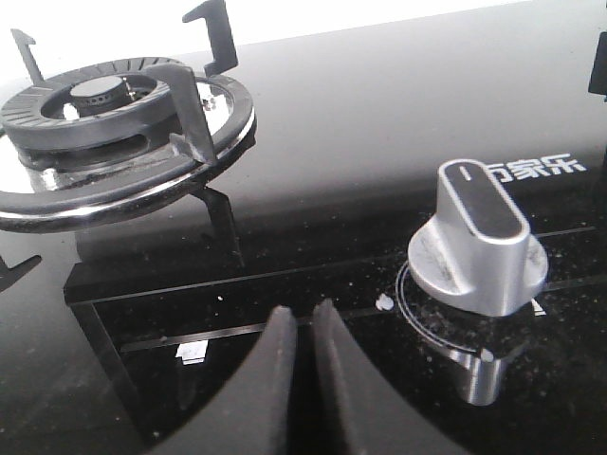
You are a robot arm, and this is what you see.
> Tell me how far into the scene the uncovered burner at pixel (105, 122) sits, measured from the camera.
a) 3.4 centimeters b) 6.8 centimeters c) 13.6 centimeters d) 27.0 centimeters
d) 27.0 centimeters
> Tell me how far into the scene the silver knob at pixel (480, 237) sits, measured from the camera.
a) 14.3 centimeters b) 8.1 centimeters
a) 14.3 centimeters
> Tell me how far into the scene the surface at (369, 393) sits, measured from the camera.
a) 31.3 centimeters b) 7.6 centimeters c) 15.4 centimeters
b) 7.6 centimeters
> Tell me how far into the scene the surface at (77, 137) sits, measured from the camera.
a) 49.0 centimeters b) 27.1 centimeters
b) 27.1 centimeters
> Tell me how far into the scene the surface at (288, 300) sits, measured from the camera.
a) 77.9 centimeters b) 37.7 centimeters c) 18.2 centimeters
c) 18.2 centimeters
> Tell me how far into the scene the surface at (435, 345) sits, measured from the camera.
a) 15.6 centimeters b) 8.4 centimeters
a) 15.6 centimeters
